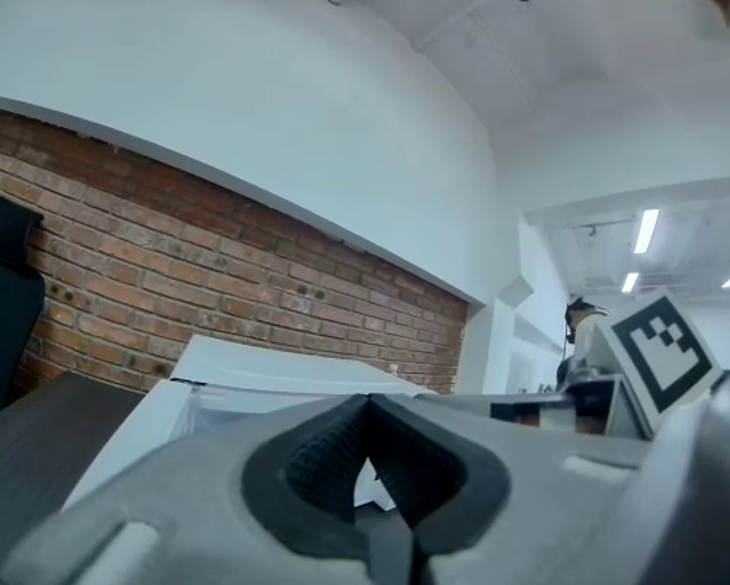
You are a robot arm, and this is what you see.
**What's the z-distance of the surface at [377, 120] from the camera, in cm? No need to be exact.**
Somewhere near 85 cm.

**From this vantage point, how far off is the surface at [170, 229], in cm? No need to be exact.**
I'd say 53 cm.

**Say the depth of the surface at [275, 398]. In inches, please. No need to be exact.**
That's 10 in.

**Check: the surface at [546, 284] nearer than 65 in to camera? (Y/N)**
N

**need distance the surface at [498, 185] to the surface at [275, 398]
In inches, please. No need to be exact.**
About 80 in.

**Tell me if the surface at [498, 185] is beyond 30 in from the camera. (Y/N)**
Y

